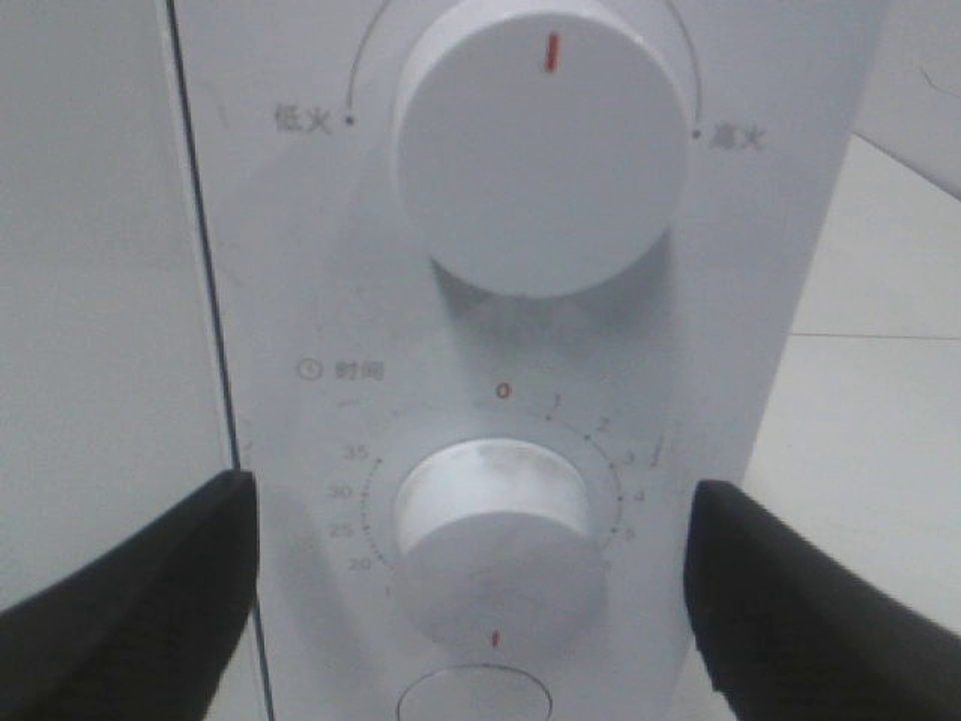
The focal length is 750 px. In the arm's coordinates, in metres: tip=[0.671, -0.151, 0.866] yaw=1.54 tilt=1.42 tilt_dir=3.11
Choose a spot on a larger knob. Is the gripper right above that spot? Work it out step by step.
Larger knob: at (541, 150)
Where the gripper would land: (483, 528)
Gap right in the image: about 0.003 m
Gap up in the image: about 0.000 m
Image right, in the arm's axes = (cos(yaw), sin(yaw)) = (cos(1.54), sin(1.54)) = (0.031, 1.000)
Image up, in the arm's axes = (-sin(yaw), cos(yaw)) = (-1.000, 0.031)
Move = gap right * image right + gap up * image up = 0.003 * (0.031, 1.000) + 0.000 * (-1.000, 0.031) = (0.000, 0.003) m
Goal = tip + move = (0.671, -0.151) + (0.000, 0.003) = (0.671, -0.148) m
Distance to move = sqrt(0.000^2 + 0.003^2) = 0.003 m
Lined up (within 0.02 m)? 0.003 < 0.02, so yes
